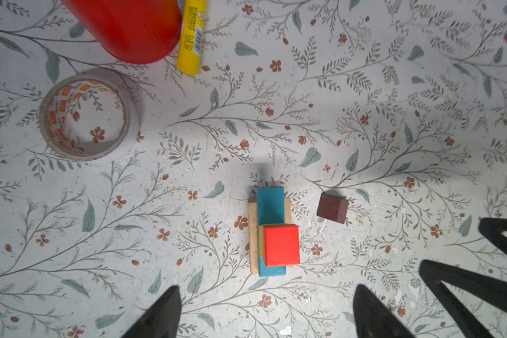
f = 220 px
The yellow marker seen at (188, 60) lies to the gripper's left.
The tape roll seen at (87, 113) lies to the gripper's left.
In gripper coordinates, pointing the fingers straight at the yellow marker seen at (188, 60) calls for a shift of 8.9 centimeters left and 8.1 centimeters up.
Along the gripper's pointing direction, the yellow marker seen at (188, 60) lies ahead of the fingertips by 23.0 centimeters.
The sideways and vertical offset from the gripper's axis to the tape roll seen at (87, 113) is 20.9 centimeters left and 2.8 centimeters up.
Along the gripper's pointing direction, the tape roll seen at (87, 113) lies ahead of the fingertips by 20.6 centimeters.
